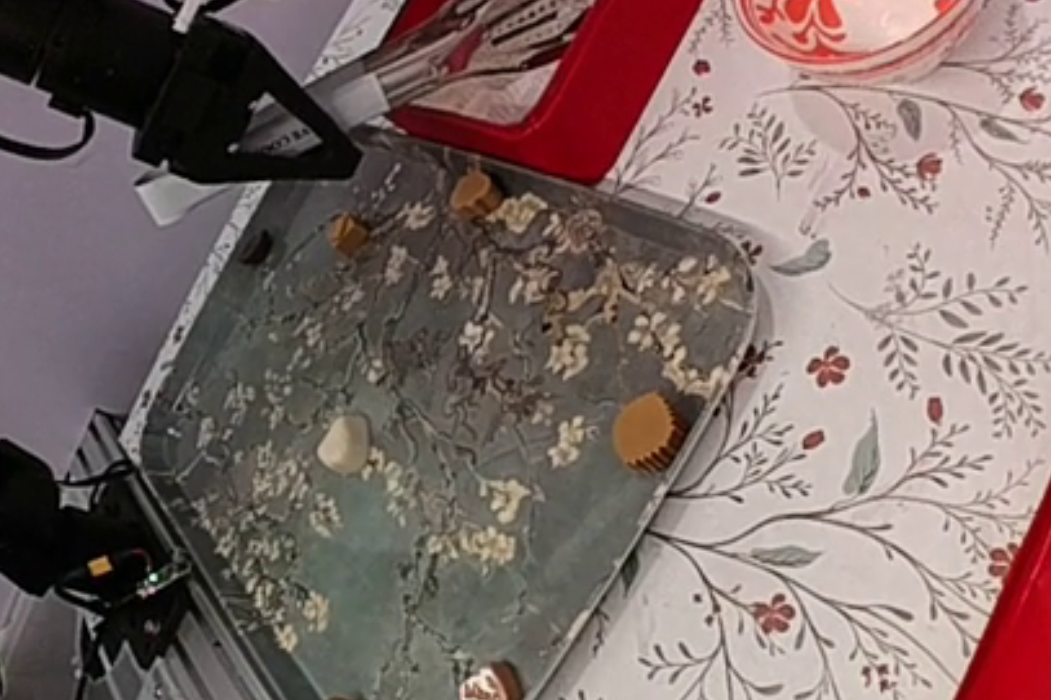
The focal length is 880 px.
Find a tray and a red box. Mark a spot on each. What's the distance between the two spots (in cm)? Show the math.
Tray: pixel (491, 342), depth ≈ 44.6 cm
Red box: pixel (571, 135), depth ≈ 41.6 cm
Difference in the image plane ≈ 10.8 cm
Depth difference = 44.6 − 41.6 = 3.0 cm
Total distance = √(difference in the image plane² + depth difference²) = √(10.8² + 3.0²) = 11.2 cm
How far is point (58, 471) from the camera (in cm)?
83.5
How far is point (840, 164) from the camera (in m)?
0.332
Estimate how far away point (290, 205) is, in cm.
66.2
